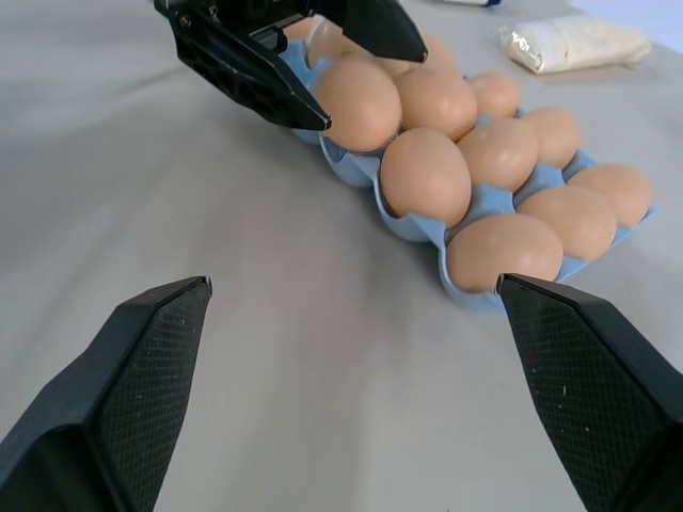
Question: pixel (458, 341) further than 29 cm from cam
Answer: No

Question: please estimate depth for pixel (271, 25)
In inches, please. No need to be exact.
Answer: 9 in

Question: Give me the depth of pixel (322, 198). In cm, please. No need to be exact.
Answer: 23 cm

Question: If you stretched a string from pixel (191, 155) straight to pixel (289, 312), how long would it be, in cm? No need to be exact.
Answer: 12 cm

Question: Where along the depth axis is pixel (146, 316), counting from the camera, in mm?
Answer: 71 mm

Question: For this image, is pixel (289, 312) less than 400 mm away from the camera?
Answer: Yes

